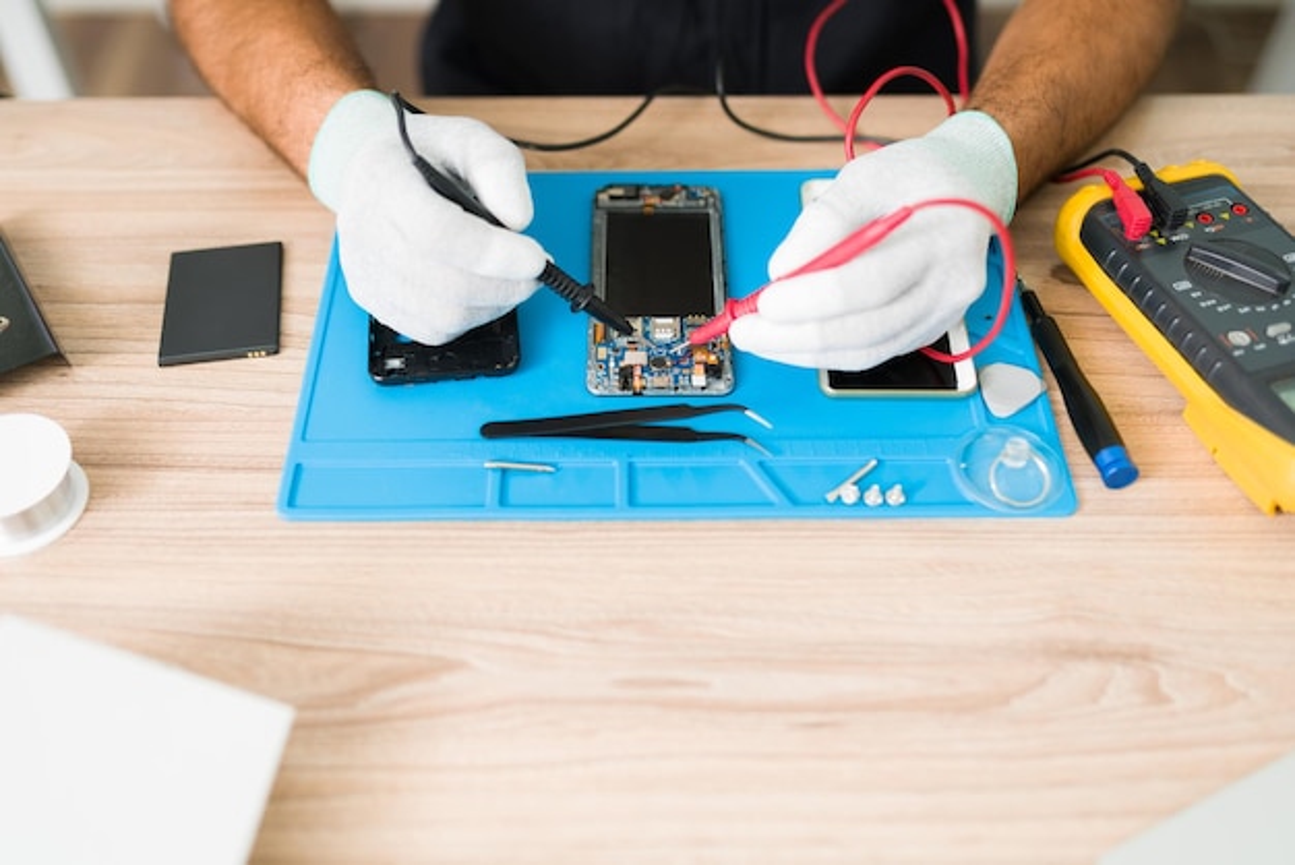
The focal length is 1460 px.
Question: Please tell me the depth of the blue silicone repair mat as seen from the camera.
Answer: 0.684 m

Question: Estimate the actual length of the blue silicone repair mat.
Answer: 0.357 m

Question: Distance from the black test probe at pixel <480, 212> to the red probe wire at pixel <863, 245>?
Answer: 0.182 m

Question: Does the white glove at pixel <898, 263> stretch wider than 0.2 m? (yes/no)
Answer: no

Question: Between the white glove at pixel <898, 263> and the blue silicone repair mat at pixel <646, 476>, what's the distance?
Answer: 0.153 m

